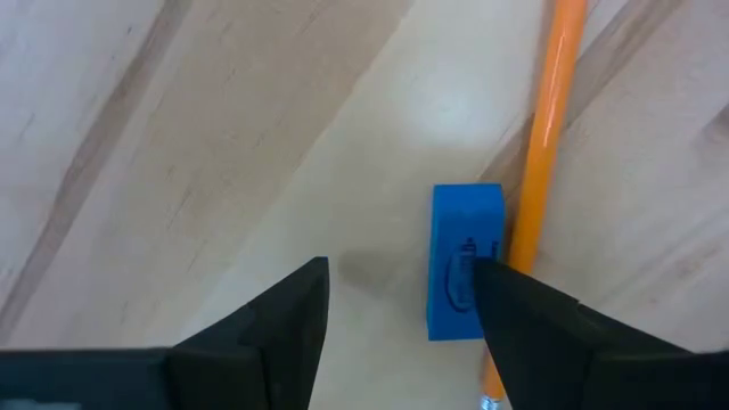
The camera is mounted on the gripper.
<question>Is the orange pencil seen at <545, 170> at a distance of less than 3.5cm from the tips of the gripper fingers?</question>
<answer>no</answer>
